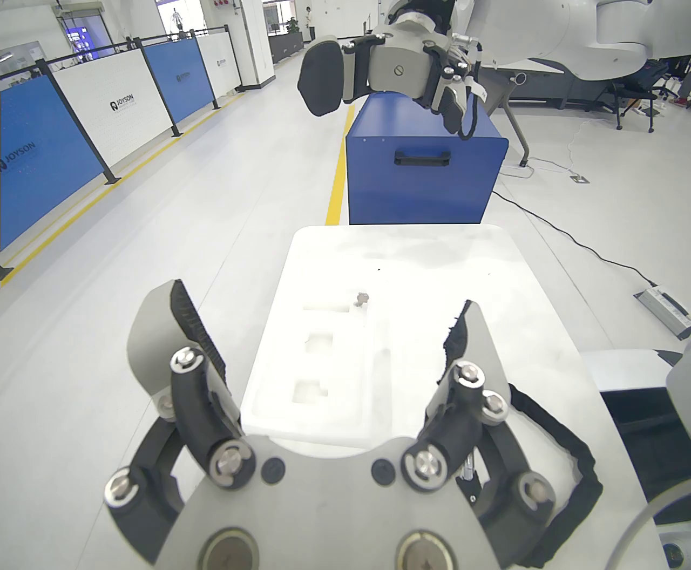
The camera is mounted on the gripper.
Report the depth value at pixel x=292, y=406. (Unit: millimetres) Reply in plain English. Pixel x=292, y=406 has a depth from the camera of 402 millimetres.
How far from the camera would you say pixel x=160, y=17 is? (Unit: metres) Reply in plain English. In camera coordinates, pixel x=160, y=17 has a depth of 3.978 metres.
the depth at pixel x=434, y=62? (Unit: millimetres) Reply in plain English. The camera is separated from pixel x=434, y=62 by 224 millimetres.
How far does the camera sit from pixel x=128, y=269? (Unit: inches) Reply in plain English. Pixel x=128, y=269 sits 65.4 inches from the camera.
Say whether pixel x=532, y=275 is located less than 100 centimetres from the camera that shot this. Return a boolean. true
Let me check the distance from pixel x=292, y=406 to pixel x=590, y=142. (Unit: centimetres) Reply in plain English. In the real scene, pixel x=292, y=406 and pixel x=590, y=142 are separated by 386.5 centimetres, point to point.
